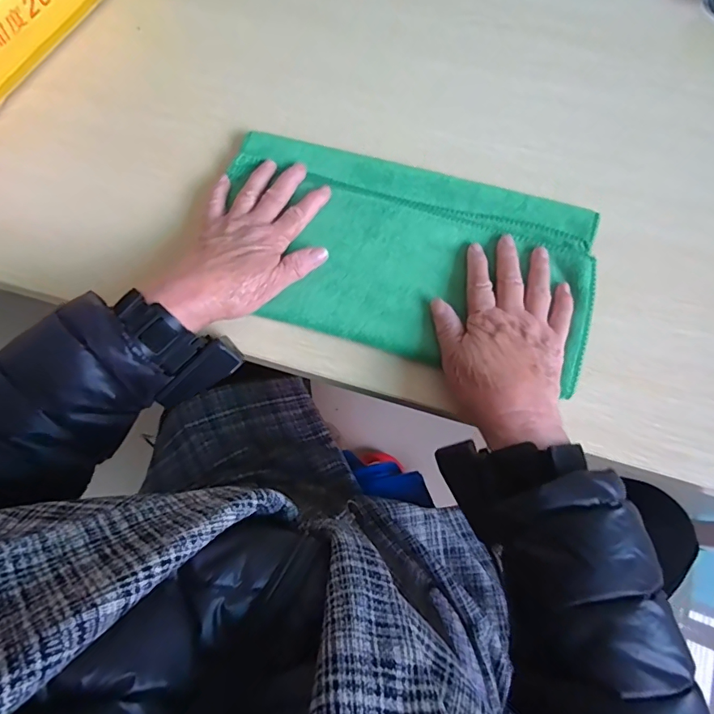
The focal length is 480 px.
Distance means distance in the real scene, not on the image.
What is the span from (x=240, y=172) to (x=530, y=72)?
0.313 metres

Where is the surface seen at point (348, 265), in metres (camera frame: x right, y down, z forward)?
(-0.007, -0.079, 0.407)

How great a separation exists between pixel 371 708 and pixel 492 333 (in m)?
0.257

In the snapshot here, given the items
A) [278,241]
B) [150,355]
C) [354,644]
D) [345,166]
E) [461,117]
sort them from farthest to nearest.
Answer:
[461,117] > [345,166] > [278,241] > [150,355] > [354,644]

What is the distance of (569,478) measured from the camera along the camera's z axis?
276 millimetres

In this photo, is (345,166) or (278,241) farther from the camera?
(345,166)

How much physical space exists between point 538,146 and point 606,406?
0.262 m

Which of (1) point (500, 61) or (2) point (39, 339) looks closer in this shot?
(2) point (39, 339)

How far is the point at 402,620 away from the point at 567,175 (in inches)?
16.56

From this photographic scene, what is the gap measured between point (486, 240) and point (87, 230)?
0.451 m

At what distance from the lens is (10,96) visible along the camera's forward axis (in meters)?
0.502

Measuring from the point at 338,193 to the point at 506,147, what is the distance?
0.178 metres

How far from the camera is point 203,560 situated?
0.652 feet

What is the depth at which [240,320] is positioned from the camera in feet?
1.282

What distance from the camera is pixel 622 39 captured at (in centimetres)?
50.3

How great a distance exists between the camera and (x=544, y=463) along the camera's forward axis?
288 millimetres

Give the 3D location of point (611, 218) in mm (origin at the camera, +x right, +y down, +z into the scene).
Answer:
(232, -126, 434)

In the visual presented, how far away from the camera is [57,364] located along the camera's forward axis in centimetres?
31.2

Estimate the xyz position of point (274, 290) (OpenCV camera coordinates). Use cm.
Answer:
(-6.7, -5.4, 38.5)

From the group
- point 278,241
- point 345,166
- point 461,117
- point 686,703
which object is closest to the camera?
point 686,703

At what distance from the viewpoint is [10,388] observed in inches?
12.09

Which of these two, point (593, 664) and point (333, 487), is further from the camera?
point (333, 487)

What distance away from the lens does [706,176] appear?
0.449 m
